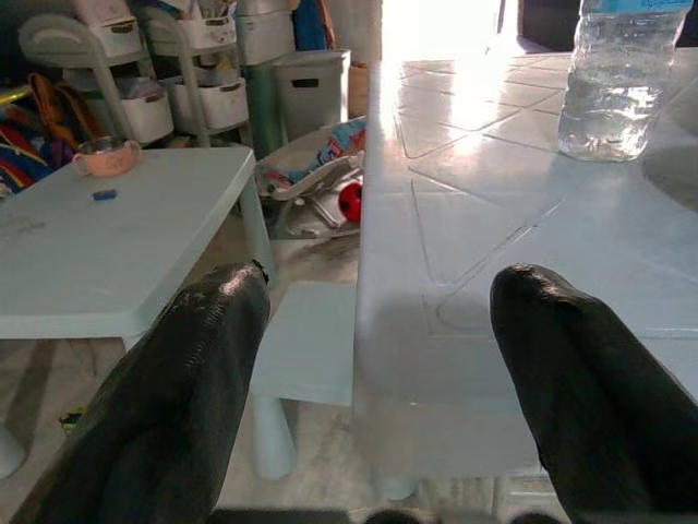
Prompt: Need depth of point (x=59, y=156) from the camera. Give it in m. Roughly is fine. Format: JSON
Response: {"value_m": 1.14}

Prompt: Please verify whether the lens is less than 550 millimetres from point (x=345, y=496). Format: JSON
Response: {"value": false}

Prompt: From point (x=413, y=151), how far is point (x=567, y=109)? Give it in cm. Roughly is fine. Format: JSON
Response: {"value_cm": 11}

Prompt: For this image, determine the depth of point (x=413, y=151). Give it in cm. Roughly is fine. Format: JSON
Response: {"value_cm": 33}

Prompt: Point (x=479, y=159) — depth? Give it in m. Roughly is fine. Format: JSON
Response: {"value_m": 0.31}

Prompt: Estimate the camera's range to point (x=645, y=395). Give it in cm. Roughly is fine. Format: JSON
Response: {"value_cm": 6}

